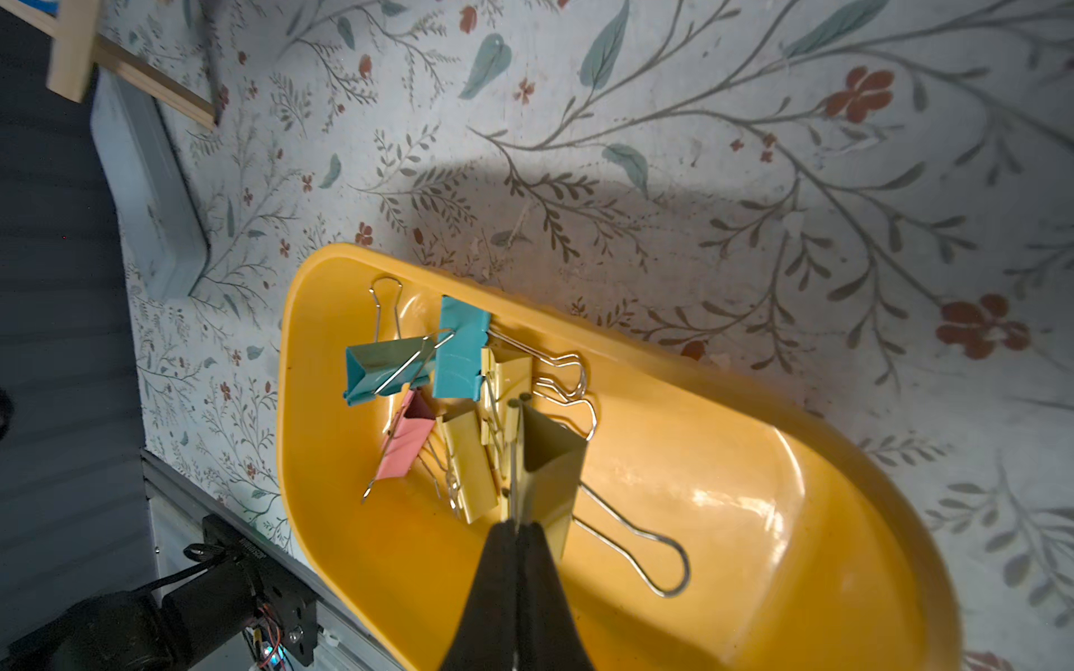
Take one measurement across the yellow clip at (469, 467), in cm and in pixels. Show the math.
True span ≈ 5.3 cm
Edge pixels: (455, 415), (483, 514)
Apparent span = √((483 − 455)² + (514 − 415)²) = 103 px
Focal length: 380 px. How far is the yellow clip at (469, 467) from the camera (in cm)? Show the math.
Distance from the camera = focal length × true span / apparent span = 380 × 5.3 / 103 = 19.6 cm
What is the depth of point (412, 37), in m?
0.205
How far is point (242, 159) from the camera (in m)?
0.307
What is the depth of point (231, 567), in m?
0.364
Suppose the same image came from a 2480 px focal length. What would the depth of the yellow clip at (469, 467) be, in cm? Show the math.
Distance from the camera = focal length × true span / apparent span = 2480 × 5.3 / 103 = 127.6 cm
